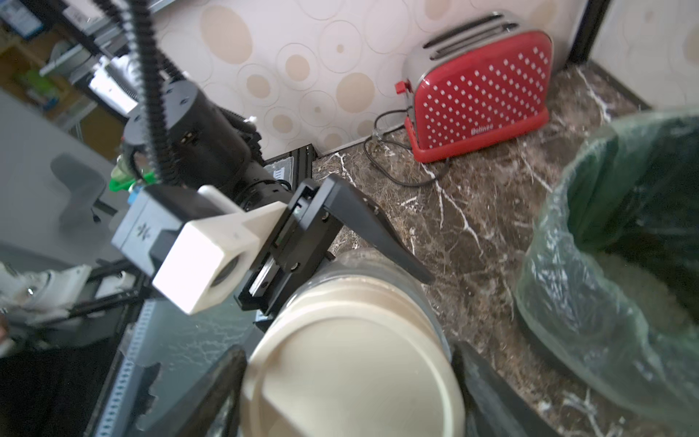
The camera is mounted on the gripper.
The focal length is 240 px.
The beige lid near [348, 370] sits 0.7 cm from the gripper's fingertips.
